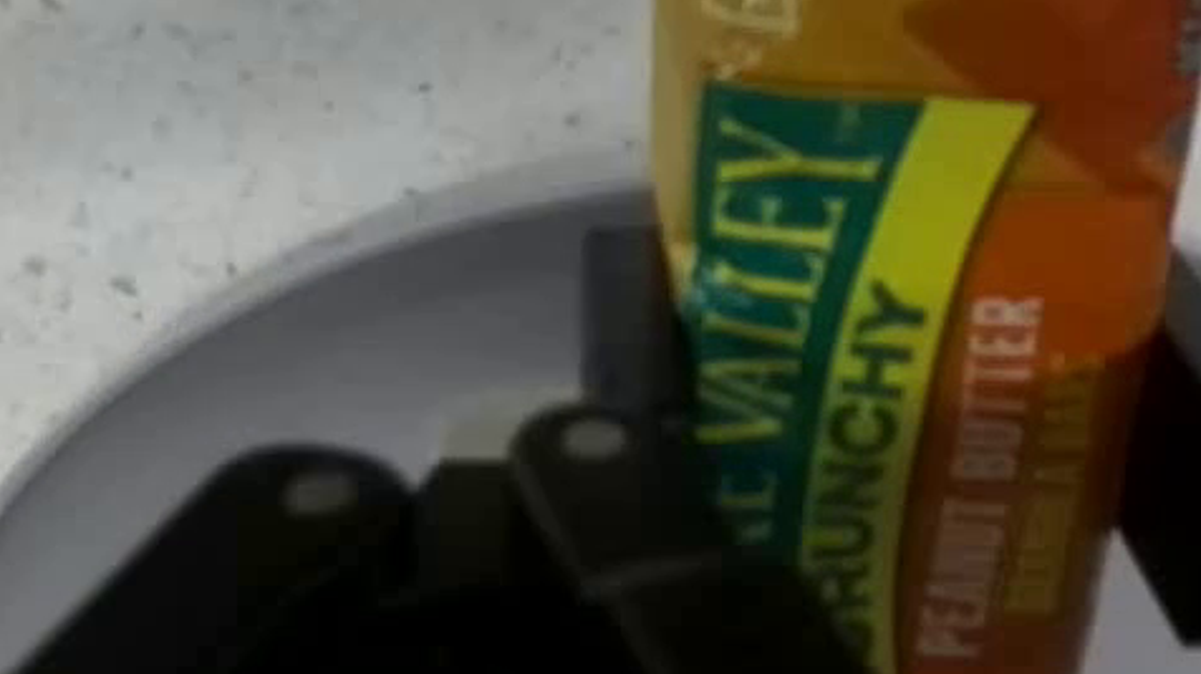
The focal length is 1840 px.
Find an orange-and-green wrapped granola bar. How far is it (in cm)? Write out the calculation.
Pixel: (937, 109)
Edge pixels: (649, 143), (1171, 250)
Size in the image = sqrt((1171 - 649)**2 + (250 - 143)**2) = 533 px
Physical size ~ 4.0 cm
Depth = focal length * physical size / size in the image = 1840 * 4.0 / 533 = 13.8 cm
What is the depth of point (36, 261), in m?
0.246
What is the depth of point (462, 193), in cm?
23.4
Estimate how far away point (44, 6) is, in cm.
22.9
